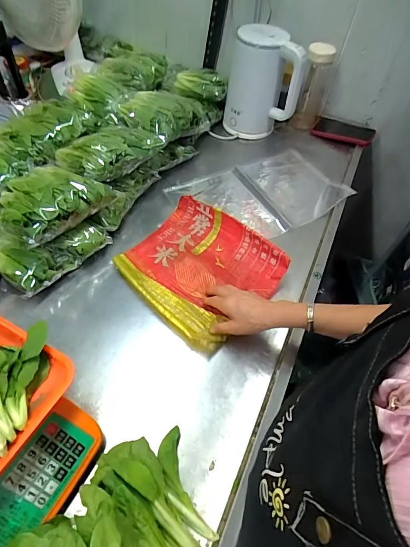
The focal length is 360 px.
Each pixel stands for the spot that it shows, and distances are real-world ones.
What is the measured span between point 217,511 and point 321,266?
455 mm

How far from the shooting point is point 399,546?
18.6cm

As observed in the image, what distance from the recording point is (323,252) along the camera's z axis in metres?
0.726

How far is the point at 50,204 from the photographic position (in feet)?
2.038

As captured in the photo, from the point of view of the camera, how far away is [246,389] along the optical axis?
0.576m

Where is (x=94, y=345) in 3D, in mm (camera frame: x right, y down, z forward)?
(-189, 124, 610)

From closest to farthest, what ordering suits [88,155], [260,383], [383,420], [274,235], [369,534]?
[369,534] → [383,420] → [260,383] → [88,155] → [274,235]

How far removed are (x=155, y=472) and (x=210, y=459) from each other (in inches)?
3.38

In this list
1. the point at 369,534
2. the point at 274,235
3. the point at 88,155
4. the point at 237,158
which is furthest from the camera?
the point at 237,158

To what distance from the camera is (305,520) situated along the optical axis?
0.854ft

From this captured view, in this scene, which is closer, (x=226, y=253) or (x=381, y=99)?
(x=226, y=253)

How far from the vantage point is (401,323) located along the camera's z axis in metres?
0.272

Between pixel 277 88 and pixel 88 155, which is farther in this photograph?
pixel 277 88

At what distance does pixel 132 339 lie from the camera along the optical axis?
64.2 cm

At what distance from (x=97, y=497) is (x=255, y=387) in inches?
10.83

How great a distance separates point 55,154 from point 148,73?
0.354 m

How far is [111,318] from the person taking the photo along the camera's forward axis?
2.145 feet

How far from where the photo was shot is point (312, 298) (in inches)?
26.36

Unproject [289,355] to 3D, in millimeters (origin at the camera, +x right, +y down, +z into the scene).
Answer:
(144, 140, 609)

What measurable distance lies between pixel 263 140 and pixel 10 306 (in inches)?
29.90

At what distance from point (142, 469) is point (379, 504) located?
331 mm

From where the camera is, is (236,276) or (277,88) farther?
(277,88)

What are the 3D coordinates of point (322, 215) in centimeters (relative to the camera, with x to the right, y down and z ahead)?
(27.2, -13.4, 82.4)
